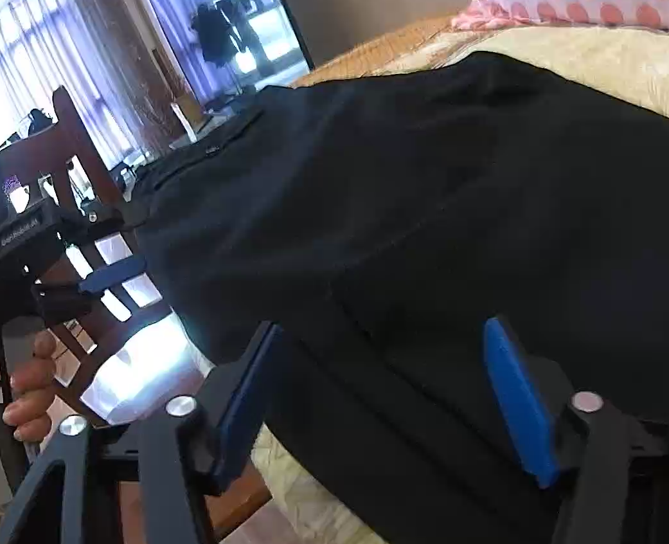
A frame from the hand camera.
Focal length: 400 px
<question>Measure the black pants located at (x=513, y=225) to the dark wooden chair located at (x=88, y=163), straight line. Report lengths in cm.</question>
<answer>69.7 cm</answer>
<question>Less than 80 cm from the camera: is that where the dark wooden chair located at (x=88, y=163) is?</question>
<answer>Yes</answer>
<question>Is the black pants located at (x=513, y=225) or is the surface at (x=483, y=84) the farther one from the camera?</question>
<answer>The surface at (x=483, y=84)</answer>
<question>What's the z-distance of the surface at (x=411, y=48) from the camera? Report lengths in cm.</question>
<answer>44.7 cm</answer>
